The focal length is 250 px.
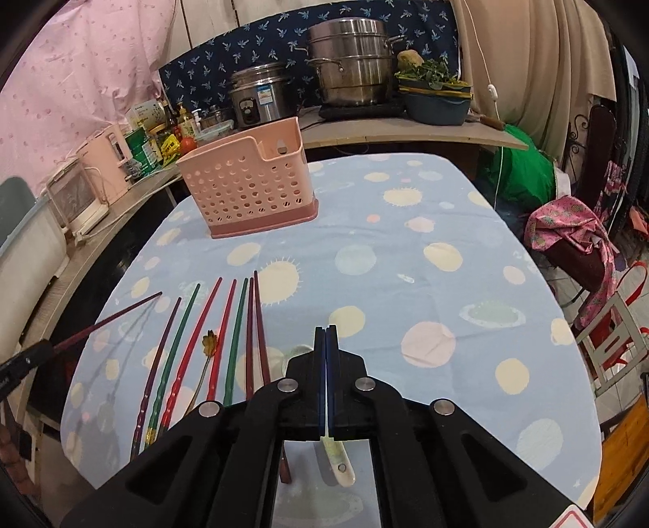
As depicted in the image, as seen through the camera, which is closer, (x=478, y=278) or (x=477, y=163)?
(x=478, y=278)

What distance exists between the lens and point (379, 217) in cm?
33.8

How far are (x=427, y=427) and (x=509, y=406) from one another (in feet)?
0.514

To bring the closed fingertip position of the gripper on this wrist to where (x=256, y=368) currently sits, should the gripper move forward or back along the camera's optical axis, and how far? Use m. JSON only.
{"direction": "forward", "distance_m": 0.085}

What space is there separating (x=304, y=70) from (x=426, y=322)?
3.804ft

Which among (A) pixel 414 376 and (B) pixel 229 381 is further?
(B) pixel 229 381

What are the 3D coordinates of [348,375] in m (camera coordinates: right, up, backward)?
(0.008, -0.036, -0.083)

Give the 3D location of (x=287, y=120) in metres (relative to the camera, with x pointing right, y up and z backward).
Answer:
(-0.055, 0.217, -0.308)

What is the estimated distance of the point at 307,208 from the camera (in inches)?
14.12

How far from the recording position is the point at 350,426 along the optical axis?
0.200 feet

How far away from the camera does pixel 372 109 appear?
2.180 ft

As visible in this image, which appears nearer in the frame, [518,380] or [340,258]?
[518,380]

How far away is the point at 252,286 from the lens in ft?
0.952

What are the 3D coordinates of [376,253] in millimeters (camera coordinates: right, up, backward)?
(58, 22, -288)

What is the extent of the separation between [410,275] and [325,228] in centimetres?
14.0

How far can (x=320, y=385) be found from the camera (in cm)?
7.9

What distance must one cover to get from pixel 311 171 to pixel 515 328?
18.36 inches

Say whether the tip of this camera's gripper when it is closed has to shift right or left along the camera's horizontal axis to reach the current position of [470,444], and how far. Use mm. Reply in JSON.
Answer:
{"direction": "right", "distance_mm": 37}

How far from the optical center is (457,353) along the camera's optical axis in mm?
186

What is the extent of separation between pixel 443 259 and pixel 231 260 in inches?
10.87

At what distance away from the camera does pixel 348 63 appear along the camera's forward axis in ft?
1.818

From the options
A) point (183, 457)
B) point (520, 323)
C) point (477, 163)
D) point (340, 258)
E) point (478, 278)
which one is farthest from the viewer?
point (477, 163)

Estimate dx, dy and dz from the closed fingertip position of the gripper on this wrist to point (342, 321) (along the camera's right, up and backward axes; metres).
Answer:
(0.014, -0.009, -0.104)

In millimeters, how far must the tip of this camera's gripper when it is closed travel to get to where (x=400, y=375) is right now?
94

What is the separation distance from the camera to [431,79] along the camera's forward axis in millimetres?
466

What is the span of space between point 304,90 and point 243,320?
1128 millimetres

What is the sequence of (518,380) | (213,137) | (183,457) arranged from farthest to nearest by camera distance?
(213,137) > (518,380) > (183,457)
